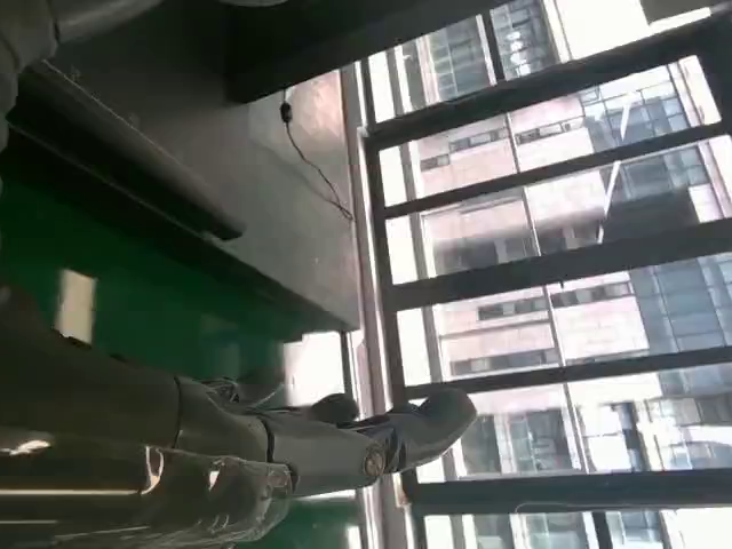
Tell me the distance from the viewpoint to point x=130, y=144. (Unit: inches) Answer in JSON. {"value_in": 14}
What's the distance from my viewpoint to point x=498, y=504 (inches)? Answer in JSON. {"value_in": 105}
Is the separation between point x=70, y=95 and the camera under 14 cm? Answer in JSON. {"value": false}
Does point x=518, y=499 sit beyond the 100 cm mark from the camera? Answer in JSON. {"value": true}
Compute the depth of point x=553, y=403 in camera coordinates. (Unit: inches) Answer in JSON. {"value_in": 109}
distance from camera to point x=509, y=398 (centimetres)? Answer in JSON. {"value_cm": 286}
